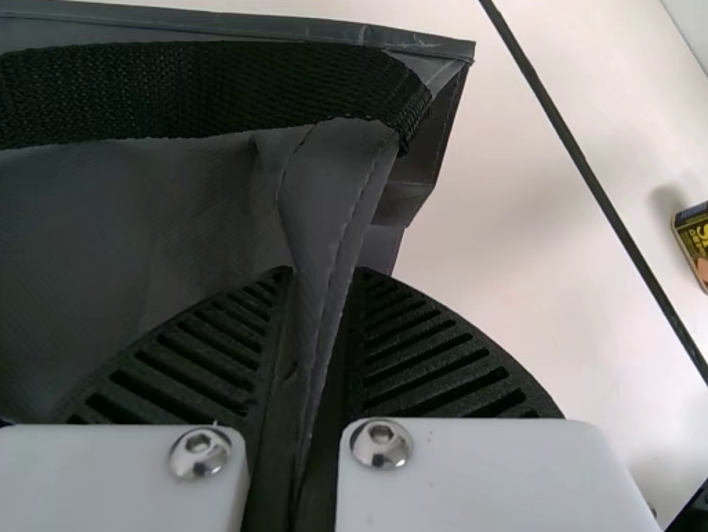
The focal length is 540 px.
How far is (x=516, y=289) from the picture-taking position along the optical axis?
46.1cm

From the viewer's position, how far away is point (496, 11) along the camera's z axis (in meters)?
0.548

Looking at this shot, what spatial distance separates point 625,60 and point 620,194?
0.187 meters

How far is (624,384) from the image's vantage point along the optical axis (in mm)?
481

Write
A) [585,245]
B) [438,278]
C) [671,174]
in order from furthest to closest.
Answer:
[671,174], [585,245], [438,278]

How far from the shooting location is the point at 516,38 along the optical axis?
548 millimetres

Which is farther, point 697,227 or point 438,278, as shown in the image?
point 697,227

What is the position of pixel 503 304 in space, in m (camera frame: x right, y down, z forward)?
(0.125, 0.032, 0.451)

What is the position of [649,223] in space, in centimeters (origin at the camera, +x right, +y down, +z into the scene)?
(30.7, -4.4, 55.1)

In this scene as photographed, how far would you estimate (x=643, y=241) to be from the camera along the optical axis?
0.541 metres

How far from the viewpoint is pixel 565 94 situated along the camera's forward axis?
0.554 m

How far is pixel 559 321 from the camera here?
470 mm

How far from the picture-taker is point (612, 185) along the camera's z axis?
0.543 metres

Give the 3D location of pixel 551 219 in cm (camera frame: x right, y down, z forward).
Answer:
(18.5, -4.4, 50.0)

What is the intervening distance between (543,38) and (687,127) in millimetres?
219

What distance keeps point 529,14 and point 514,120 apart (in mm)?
147

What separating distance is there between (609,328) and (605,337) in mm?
12

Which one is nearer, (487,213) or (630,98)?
(487,213)

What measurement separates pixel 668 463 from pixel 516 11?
0.465m

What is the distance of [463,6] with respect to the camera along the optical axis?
0.530m

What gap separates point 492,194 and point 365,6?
207 millimetres

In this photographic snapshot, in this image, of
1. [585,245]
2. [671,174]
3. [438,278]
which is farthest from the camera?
[671,174]
